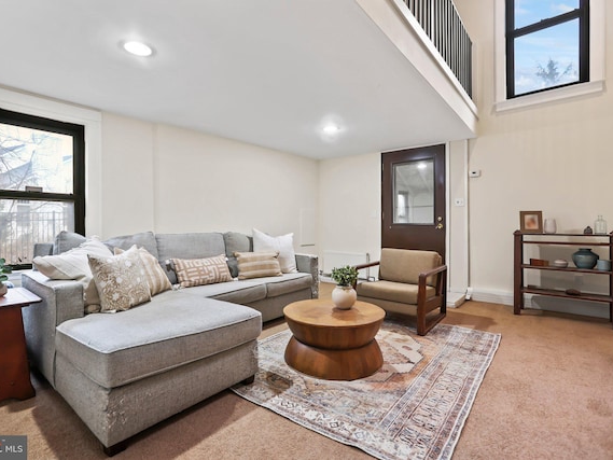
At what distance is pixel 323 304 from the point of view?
255cm

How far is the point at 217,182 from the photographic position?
162 inches

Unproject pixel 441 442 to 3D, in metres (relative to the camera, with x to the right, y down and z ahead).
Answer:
(0.63, 0.99, 1.53)

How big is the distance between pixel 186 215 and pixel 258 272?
114 centimetres

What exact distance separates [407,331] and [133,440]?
2343 mm

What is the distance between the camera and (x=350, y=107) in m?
3.09

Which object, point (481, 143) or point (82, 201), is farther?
point (481, 143)

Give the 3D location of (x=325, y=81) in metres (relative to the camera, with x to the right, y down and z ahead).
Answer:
(0.15, -1.15, 2.51)

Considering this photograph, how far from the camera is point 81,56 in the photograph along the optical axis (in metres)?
2.10

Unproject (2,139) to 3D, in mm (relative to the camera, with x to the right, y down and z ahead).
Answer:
(-2518, -750, 2608)

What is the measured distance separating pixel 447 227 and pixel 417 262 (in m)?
1.28

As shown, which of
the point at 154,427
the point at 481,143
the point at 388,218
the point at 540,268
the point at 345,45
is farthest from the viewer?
the point at 388,218

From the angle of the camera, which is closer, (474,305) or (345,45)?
(345,45)

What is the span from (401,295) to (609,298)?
6.72 ft

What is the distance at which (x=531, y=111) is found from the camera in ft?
12.7

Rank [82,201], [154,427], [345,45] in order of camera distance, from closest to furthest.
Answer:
[154,427], [345,45], [82,201]

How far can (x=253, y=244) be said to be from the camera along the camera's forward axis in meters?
3.95

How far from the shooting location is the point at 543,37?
12.8 ft

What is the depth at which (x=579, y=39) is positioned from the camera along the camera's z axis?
12.1 ft

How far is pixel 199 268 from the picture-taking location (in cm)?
308

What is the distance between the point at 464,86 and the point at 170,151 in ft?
11.6

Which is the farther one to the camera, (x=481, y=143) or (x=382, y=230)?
(x=382, y=230)

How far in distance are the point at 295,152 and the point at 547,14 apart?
11.5ft
